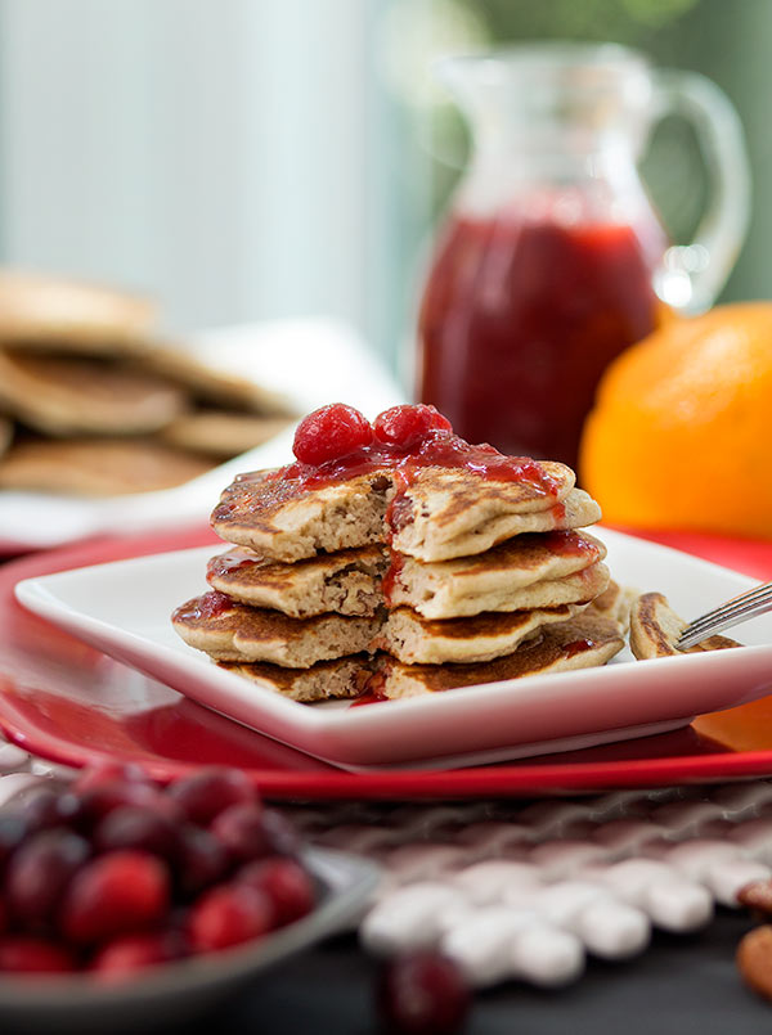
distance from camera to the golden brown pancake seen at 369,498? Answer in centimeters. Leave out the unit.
50.6
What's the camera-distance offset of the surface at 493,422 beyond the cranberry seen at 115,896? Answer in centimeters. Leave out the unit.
35.4
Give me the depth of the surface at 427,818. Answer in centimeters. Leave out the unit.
45.3
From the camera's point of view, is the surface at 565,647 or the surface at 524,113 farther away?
surface at 524,113
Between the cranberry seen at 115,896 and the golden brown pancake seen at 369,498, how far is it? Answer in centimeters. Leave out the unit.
16.5
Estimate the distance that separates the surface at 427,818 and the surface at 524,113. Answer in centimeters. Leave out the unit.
33.4
